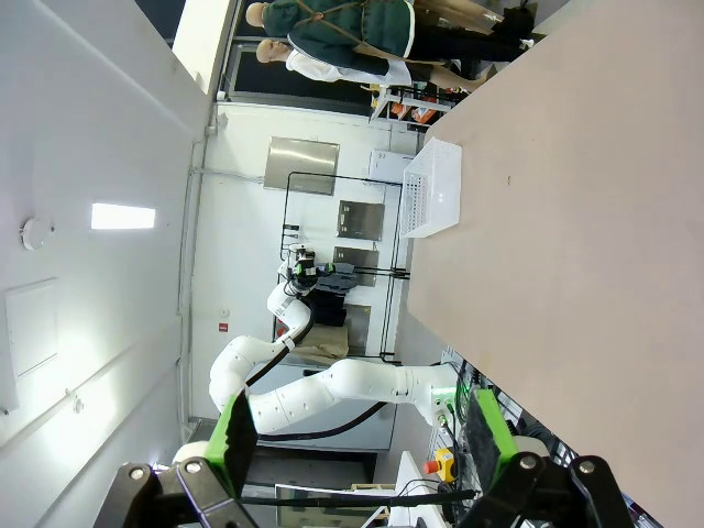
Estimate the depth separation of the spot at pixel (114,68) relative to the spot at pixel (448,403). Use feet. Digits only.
2.9
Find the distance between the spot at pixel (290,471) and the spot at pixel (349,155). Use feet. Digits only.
13.2
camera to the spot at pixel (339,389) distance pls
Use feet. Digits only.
3.4
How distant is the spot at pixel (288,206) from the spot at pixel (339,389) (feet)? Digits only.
11.1
